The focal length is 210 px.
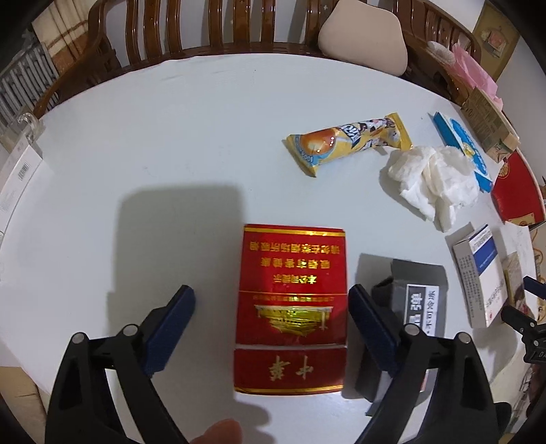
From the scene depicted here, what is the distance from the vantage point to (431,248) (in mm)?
133

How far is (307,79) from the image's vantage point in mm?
206

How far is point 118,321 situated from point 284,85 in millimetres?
272

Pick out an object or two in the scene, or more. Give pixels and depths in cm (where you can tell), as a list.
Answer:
- beige cushion [365, 34]
- grey cigarette pack [419, 301]: 9.3 cm
- white round table [170, 136]: 16.1 cm
- yellow snack wrapper [347, 141]: 13.7 cm
- crumpled white tissue [433, 179]: 13.1 cm
- red cigarette pack [292, 290]: 9.8 cm

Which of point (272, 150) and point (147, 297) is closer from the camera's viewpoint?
point (147, 297)

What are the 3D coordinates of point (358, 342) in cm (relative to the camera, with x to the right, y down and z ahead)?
(5.5, 7.1, 11.0)

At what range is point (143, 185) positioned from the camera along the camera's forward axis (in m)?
0.142

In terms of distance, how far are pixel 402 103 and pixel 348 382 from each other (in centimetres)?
31.7

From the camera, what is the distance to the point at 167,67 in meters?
0.217

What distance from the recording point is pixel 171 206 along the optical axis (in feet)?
0.449

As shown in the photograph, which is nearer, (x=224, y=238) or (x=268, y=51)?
(x=224, y=238)

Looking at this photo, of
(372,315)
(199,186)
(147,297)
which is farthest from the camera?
(199,186)

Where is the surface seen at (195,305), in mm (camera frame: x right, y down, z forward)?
(-45, 44, 112)

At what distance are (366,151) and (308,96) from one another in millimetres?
90

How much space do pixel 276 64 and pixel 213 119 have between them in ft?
0.474

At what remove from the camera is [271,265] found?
0.337ft

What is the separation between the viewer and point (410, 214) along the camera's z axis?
14.3cm

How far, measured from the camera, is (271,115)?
0.570ft
